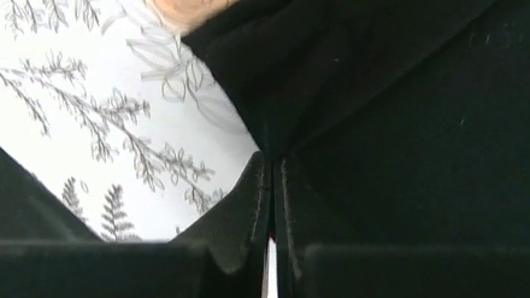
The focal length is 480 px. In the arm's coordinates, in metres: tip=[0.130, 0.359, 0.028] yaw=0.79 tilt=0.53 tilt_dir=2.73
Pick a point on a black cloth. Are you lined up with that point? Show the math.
Black cloth: at (453, 65)
Where the gripper would land: (284, 141)
Error right in the image ≈ 0.052 m
Error up in the image ≈ 0.030 m
Image right, in the arm's axes = (cos(yaw), sin(yaw)) = (cos(0.79), sin(0.79)) = (0.704, 0.710)
Image up, in the arm's axes = (-sin(yaw), cos(yaw)) = (-0.710, 0.704)
Move = error right × image right + error up × image up = 0.052 × (0.704, 0.710) + 0.030 × (-0.710, 0.704) = (0.015, 0.058) m
Target = tip + move = (0.130, 0.359) + (0.015, 0.058) = (0.145, 0.417) m
Distance to move = √(0.015² + 0.058²) = 0.060 m
Lined up (within 0.02 m)? 0.060 ≥ 0.02, so no
